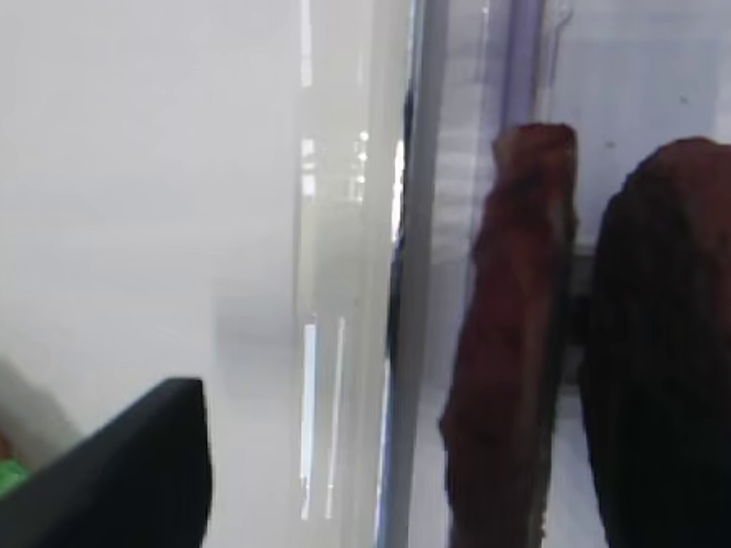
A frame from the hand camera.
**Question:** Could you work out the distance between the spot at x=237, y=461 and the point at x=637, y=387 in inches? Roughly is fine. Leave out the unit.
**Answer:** 5

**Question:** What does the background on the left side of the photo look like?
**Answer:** It is a plain, smooth, pale grey or white surface.

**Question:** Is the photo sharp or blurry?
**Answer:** The photo is rather blurry, with soft edges on most things.

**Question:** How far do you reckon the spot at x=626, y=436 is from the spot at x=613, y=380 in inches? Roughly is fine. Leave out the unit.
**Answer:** 2

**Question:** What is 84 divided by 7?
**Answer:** 12

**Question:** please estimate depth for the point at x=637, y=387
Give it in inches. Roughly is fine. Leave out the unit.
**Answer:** 4

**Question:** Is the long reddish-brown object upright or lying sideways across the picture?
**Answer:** It runs roughly upright in the picture, leaning slightly.

